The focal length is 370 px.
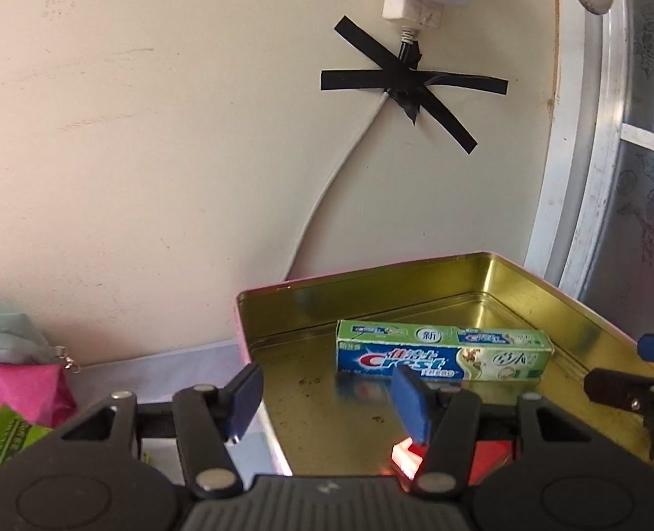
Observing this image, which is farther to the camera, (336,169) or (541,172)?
(541,172)

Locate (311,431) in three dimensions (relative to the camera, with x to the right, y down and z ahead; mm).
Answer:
(-11, 124, 258)

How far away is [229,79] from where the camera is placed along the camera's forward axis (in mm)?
256

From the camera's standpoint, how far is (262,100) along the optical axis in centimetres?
27.3

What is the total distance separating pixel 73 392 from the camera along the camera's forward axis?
0.276 metres

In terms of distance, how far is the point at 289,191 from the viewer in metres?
0.317

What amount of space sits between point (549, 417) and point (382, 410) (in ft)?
0.680

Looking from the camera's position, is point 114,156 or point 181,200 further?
point 181,200

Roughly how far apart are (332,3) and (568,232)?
411 mm

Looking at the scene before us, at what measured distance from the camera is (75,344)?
0.295m

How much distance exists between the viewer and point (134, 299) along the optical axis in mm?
303

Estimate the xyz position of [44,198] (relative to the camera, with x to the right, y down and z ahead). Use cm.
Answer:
(-22.6, -5.8, 23.3)

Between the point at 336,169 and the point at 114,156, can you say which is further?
the point at 336,169

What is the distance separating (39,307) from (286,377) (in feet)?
0.790

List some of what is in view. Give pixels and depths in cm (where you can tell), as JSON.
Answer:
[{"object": "green packet", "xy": [1, 446]}, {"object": "pink pouch", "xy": [18, 395], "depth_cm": 20.3}, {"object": "gold tin", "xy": [581, 313], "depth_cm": 28.3}, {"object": "red box", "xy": [491, 455]}, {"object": "toothpaste box", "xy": [443, 358], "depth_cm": 28.9}]

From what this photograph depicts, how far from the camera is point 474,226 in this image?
0.422 metres

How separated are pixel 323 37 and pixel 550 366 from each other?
36.2 centimetres

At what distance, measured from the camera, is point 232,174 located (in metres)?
0.291
